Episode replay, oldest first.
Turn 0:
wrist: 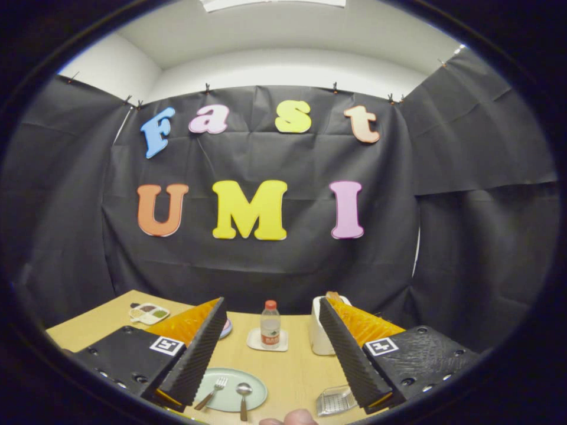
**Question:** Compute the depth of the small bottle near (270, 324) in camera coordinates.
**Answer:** From where the picture was taken, the small bottle near (270, 324) is about 44.0 centimeters away.

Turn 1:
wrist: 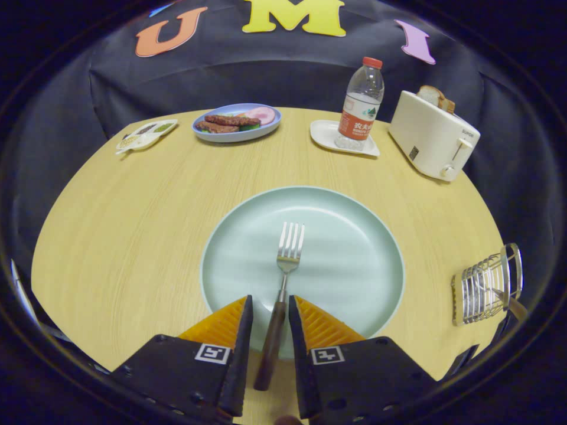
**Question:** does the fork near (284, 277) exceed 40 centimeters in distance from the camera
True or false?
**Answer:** false

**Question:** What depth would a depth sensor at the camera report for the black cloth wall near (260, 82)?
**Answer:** The black cloth wall near (260, 82) lies at roughly 49.0 centimeters from the camera.

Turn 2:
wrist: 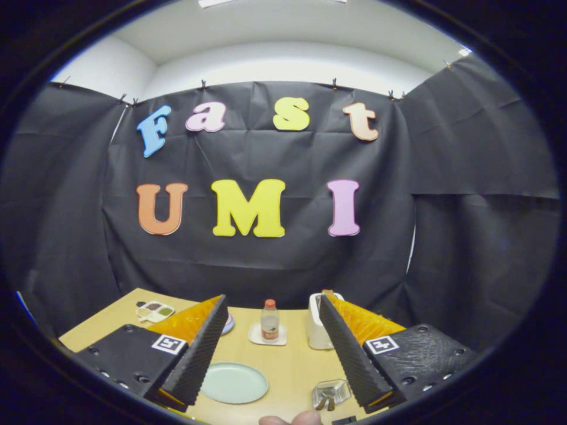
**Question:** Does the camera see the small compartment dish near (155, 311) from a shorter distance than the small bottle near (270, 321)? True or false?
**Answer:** false

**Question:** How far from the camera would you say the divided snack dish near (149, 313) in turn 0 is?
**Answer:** The depth of the divided snack dish near (149, 313) in turn 0 is 51.4 centimeters.

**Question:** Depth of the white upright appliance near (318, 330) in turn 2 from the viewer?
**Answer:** The depth of the white upright appliance near (318, 330) in turn 2 is 45.0 centimeters.

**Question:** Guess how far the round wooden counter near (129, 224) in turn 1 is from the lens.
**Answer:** The scene depth at the round wooden counter near (129, 224) in turn 1 is 20.9 centimeters.

